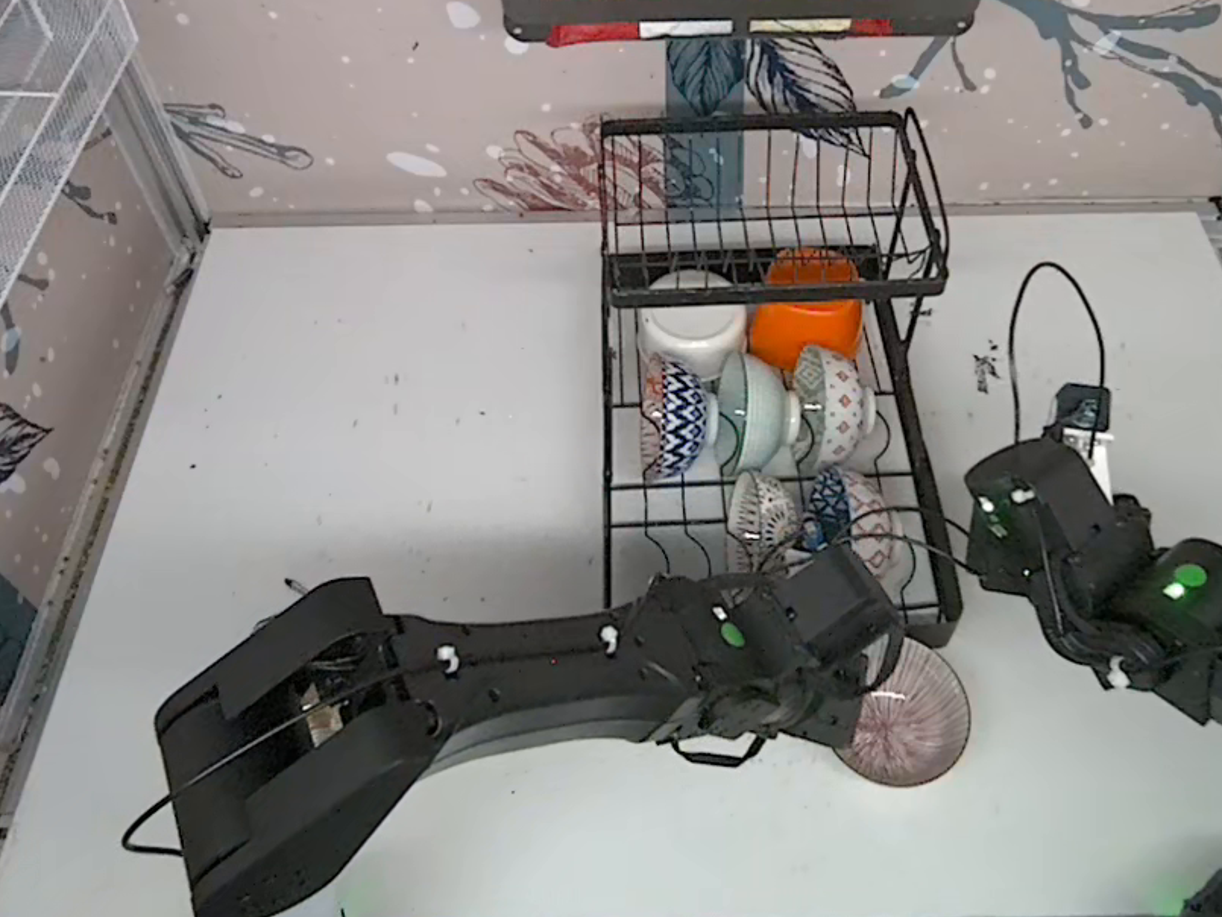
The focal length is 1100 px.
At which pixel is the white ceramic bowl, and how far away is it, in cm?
(696, 319), 104.2 cm
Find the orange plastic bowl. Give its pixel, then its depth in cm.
(777, 331), 105.3 cm
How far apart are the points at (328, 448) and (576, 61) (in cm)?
46.2
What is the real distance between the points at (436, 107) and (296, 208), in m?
0.226
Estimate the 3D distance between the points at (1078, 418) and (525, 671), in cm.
40.0
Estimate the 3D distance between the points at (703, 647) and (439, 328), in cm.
61.6
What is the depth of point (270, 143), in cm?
120.3
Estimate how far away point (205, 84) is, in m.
1.142
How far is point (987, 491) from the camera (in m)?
0.634
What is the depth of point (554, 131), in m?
1.201
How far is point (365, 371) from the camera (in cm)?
110.0
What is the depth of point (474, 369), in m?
1.110
